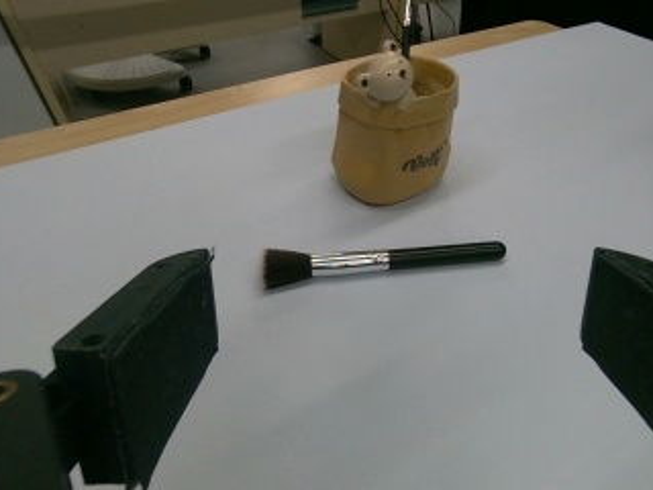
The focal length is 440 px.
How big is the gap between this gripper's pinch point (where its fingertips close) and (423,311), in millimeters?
138

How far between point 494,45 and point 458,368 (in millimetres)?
521

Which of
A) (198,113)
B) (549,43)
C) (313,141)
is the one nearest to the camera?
(313,141)

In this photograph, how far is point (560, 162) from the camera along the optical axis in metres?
0.344

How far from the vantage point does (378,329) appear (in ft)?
0.772

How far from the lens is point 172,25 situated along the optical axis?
1316mm

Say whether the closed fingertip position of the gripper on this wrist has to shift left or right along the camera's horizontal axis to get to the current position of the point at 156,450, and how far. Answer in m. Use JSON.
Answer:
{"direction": "left", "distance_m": 0.045}

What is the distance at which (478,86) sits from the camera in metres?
0.447

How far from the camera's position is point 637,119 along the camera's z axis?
0.391m

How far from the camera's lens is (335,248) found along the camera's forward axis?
0.282 meters

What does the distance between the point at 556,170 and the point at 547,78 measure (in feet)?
0.597

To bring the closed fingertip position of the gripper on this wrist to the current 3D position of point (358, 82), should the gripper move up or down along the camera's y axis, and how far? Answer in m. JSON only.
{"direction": "up", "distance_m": 0.097}

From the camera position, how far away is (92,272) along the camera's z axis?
10.84 inches

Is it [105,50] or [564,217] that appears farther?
[105,50]

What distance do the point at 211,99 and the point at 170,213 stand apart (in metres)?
0.217

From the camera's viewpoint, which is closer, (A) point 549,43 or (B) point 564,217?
(B) point 564,217

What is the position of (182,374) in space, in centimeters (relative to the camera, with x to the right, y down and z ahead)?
(-2.6, 2.4, 8.3)

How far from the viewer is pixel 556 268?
26.1 cm

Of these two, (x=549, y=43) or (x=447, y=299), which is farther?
(x=549, y=43)

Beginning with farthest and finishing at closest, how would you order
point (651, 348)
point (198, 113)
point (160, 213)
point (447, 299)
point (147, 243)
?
point (198, 113) > point (160, 213) > point (147, 243) > point (447, 299) > point (651, 348)

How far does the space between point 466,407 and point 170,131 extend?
327 millimetres

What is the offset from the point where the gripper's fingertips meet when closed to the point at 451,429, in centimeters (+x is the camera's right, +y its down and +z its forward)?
(3.9, 7.5, 8.1)

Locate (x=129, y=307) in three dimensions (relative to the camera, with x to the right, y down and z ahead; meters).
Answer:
(-0.031, 0.010, 0.072)

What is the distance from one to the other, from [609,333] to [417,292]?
16.8 cm

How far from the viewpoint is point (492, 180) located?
32.9 cm

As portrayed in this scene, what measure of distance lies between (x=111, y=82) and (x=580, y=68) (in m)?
1.691

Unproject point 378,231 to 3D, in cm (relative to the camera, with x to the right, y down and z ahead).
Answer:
(3.5, -0.9, 29.2)
